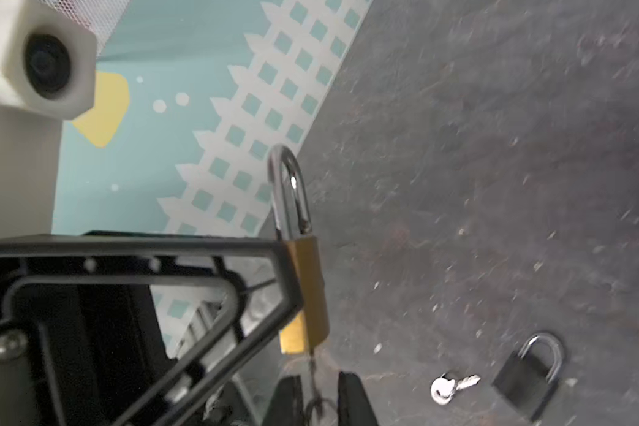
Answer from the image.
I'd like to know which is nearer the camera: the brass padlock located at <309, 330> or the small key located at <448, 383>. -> the brass padlock
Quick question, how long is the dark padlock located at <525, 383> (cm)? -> 5.3 cm
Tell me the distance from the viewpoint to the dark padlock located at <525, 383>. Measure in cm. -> 27.6 cm
